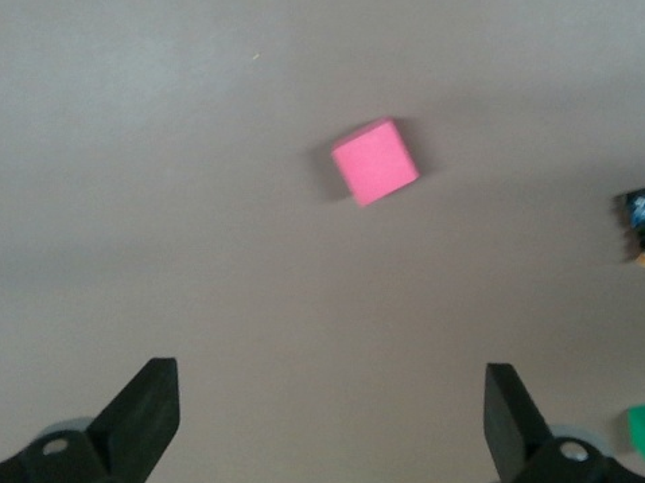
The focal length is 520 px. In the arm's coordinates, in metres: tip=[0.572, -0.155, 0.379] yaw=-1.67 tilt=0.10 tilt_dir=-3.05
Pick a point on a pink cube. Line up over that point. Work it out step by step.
Pink cube: pixel (375, 162)
Going straight down, the gripper lands at: (348, 187)
Offset right in the picture ≈ 0.026 m
Offset up in the picture ≈ 0.033 m
Picture right, in the arm's axes = (cos(yaw), sin(yaw)) = (cos(-1.67), sin(-1.67)) = (-0.099, -0.995)
Picture up, in the arm's axes = (-sin(yaw), cos(yaw)) = (0.995, -0.099)
Move = offset right · picture right + offset up · picture up = 0.026 · (-0.099, -0.995) + 0.033 · (0.995, -0.099) = (0.030, -0.029) m
Target = tip + move = (0.572, -0.155) + (0.030, -0.029) = (0.602, -0.184) m
Distance to move = √(0.030² + (-0.029)²) = 0.042 m
Lined up to begin with (within 0.02 m)? 0.042 ≥ 0.02, so no
